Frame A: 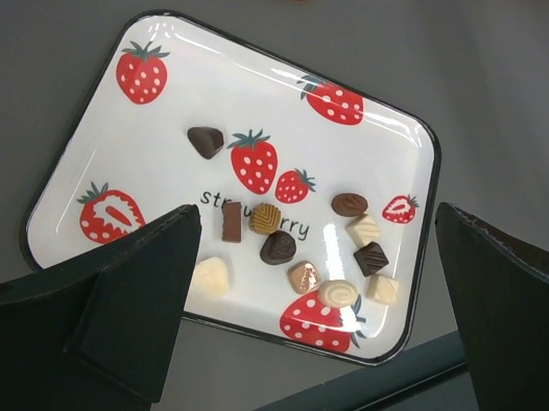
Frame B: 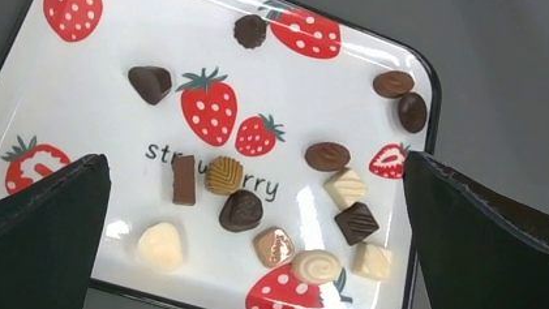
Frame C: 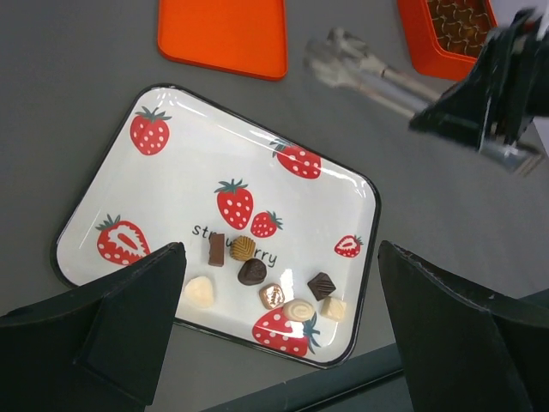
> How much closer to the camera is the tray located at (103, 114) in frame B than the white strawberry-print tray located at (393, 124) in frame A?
7.1 cm
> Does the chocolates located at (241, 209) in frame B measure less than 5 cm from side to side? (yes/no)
yes
